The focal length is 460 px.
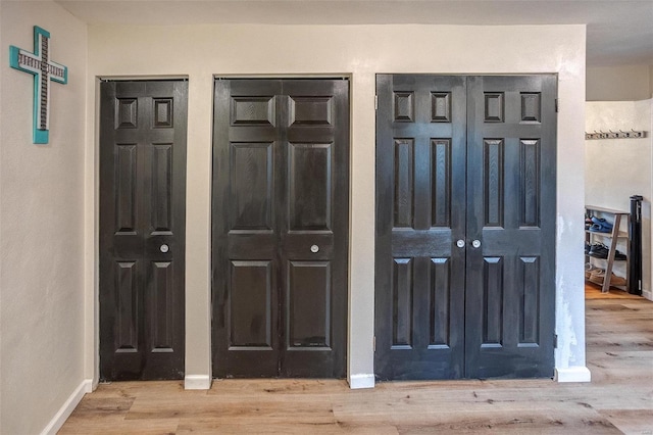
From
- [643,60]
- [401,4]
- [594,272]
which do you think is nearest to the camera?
[401,4]

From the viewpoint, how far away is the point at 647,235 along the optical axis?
196 inches

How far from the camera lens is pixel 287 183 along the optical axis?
9.66ft

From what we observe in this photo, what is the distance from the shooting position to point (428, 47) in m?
2.88

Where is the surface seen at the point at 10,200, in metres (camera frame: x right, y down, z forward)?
(-1.44, -0.08, 2.08)

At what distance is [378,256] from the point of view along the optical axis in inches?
116

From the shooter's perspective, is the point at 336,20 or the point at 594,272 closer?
the point at 336,20

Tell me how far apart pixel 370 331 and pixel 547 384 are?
47.2 inches

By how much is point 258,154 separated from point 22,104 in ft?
4.17

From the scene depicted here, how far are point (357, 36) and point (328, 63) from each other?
0.26 m

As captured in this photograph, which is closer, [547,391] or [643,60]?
[547,391]

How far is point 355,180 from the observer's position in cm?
291

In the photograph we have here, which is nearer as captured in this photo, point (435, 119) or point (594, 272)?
point (435, 119)

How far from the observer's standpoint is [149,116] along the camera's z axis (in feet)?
9.53

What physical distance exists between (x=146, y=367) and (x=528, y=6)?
321 cm

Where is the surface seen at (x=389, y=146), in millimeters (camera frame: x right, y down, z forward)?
(402, -455, 2920)

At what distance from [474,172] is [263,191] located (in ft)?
4.48

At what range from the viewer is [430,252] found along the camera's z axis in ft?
9.68

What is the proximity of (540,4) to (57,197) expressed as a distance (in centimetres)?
291

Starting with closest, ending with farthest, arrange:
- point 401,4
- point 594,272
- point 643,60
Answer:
point 401,4 < point 643,60 < point 594,272

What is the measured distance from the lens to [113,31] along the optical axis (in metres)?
2.84

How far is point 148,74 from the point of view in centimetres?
286

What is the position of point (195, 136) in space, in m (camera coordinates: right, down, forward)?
(-0.83, -0.51, 2.88)
